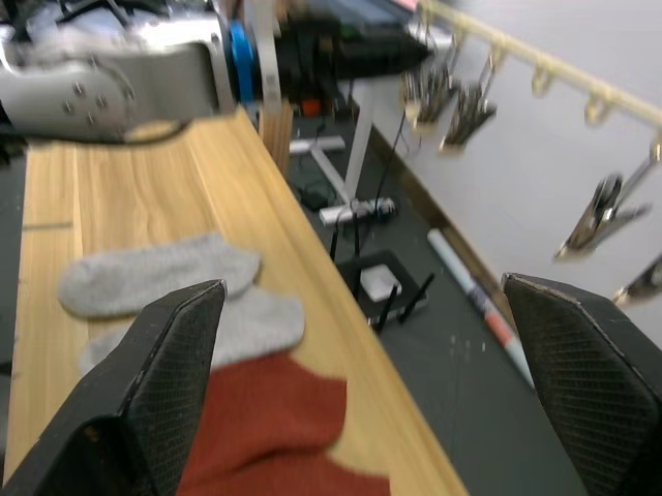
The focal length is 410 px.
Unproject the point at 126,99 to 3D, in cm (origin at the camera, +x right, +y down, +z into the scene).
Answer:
(-11.9, -8.4, 23.3)

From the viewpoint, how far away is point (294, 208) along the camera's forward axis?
0.510 metres

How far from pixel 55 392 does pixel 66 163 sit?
324 millimetres

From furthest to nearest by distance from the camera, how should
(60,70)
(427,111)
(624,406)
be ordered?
(427,111) → (60,70) → (624,406)

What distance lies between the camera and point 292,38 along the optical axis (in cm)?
25.7

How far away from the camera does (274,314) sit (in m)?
0.387

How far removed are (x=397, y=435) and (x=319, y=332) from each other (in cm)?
11.5

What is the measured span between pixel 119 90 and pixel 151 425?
220mm

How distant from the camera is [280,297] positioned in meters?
0.403

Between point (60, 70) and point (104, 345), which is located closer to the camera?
point (60, 70)

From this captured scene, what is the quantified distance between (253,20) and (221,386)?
27.2cm

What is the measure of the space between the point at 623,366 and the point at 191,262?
15.82 inches

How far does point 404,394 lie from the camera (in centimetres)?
36.2

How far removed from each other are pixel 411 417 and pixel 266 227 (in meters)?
0.258

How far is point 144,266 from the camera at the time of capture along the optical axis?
404 millimetres

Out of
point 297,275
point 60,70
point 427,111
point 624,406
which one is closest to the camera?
point 624,406

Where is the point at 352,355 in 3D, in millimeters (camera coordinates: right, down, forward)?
(20, 104, 378)

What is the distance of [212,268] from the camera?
0.416 meters

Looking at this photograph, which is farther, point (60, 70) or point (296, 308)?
point (296, 308)

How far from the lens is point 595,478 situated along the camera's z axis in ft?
0.229

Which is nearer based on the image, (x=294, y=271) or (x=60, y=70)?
(x=60, y=70)

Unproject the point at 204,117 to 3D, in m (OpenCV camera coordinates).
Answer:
(-0.085, -0.086, 0.272)

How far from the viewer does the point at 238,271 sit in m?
0.414
